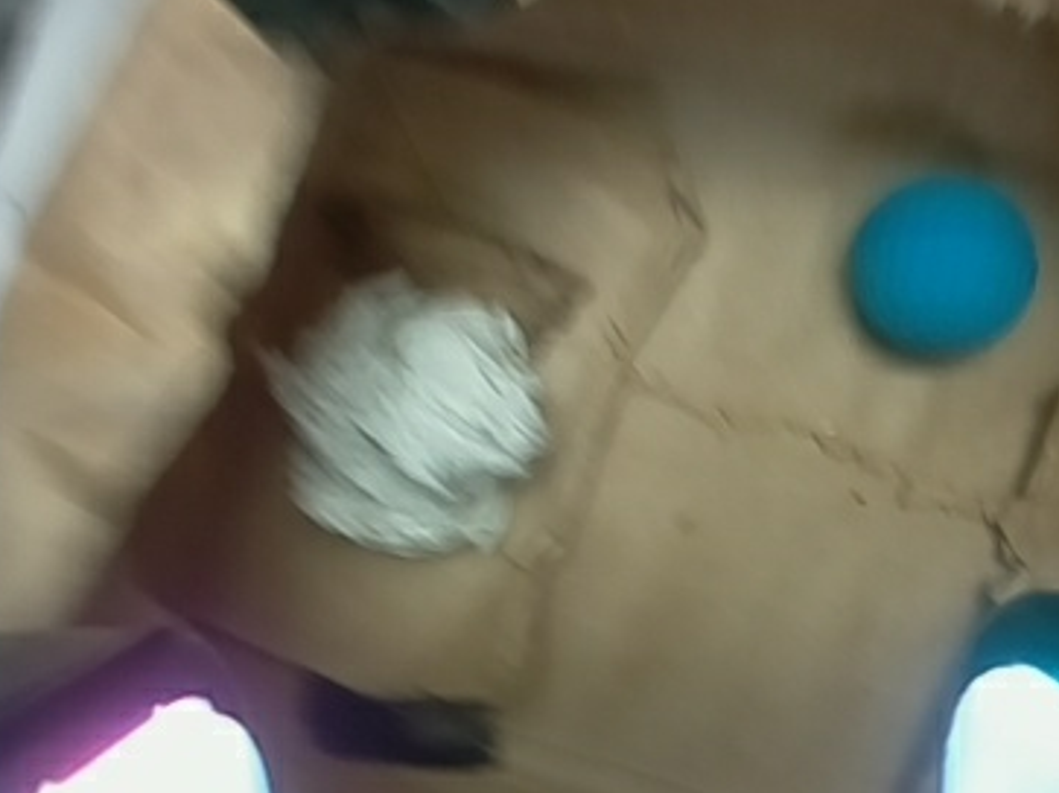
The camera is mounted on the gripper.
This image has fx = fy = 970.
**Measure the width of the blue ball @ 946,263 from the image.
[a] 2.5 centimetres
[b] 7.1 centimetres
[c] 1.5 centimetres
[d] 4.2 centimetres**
d

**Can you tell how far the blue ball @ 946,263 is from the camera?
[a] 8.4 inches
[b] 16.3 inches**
a

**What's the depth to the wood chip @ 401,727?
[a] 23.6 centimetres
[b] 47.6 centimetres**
a

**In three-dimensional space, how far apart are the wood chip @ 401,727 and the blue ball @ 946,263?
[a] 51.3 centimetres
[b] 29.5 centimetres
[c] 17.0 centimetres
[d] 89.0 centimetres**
c

